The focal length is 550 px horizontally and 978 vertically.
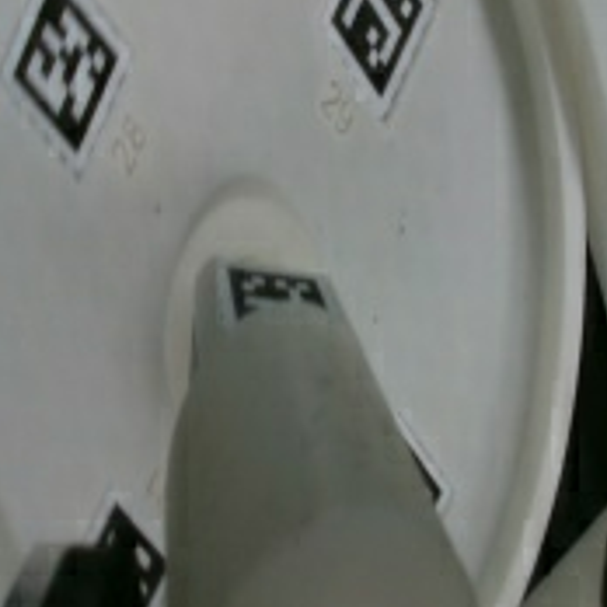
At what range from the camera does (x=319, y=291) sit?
4.56 inches

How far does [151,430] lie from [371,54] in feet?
0.296

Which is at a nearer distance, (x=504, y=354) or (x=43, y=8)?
(x=43, y=8)

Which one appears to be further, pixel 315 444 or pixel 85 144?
pixel 85 144

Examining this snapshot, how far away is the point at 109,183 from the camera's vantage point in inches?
6.19

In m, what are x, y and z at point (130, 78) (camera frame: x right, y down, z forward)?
(-0.047, -0.035, 0.154)

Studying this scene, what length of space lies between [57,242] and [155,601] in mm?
67

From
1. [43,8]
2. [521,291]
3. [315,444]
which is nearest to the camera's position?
[315,444]

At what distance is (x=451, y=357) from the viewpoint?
0.174 meters

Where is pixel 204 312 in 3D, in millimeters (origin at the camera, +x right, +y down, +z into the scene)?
(-19, 1, 108)

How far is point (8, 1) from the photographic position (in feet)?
0.488

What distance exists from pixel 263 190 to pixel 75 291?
0.182 feet

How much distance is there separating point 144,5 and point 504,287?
11.7 cm

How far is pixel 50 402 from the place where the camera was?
16.3 cm

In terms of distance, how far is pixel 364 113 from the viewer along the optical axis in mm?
161

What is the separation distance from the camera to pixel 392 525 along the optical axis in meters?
0.064

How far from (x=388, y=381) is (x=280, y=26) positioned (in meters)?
0.069

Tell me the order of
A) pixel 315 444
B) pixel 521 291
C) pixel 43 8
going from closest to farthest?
pixel 315 444, pixel 43 8, pixel 521 291

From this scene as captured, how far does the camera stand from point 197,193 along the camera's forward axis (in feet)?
0.523

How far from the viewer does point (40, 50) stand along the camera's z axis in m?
0.151

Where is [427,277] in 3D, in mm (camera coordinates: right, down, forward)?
(39, -5, 170)

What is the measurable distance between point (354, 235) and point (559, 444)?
0.076m
